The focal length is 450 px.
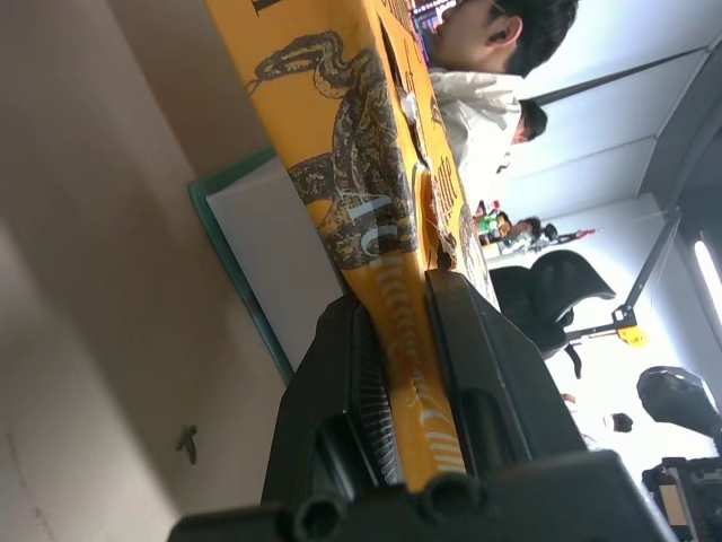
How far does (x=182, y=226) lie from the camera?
0.142m

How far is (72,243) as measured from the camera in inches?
3.95

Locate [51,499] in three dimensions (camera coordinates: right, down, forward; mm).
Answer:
(-63, 46, 90)

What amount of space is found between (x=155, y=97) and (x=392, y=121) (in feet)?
0.310

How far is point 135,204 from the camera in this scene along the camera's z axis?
122 mm

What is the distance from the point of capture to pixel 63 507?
0.092 m

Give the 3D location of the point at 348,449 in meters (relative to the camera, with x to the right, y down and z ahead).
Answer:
(-0.002, 0.027, 0.067)

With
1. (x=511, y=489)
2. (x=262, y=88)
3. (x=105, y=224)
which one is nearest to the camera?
(x=511, y=489)

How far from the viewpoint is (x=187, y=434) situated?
129 millimetres

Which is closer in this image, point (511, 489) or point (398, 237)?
point (511, 489)

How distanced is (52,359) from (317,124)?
0.244 ft

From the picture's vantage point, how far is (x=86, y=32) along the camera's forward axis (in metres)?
0.110

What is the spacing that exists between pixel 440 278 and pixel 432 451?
0.034 m

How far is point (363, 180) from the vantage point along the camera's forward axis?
0.244ft

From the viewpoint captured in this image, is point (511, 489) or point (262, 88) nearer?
point (511, 489)

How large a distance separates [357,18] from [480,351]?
56 mm

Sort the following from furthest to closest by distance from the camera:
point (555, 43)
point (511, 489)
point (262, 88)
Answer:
point (555, 43) > point (262, 88) > point (511, 489)

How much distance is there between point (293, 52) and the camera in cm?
7.0

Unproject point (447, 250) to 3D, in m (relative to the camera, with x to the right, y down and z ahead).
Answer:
(0.019, -0.005, 0.100)

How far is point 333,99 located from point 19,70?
7.0cm

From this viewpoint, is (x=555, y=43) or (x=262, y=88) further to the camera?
(x=555, y=43)

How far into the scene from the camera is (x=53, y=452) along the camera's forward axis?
91mm
